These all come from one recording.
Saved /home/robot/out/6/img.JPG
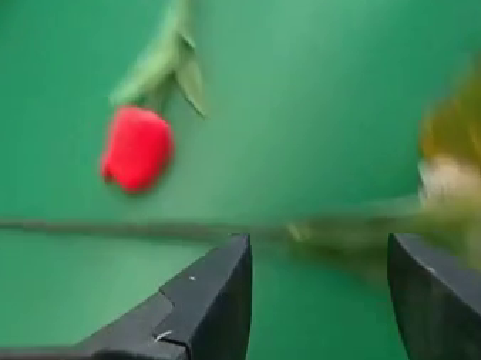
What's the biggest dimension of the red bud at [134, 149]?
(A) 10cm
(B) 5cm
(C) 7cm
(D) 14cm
B
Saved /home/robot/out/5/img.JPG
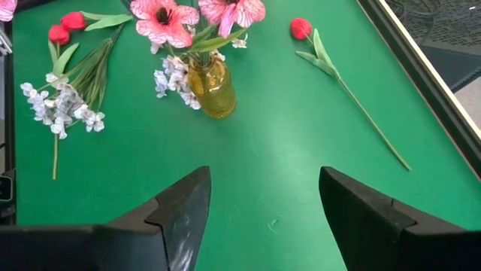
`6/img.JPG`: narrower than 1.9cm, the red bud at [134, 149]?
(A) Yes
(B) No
B
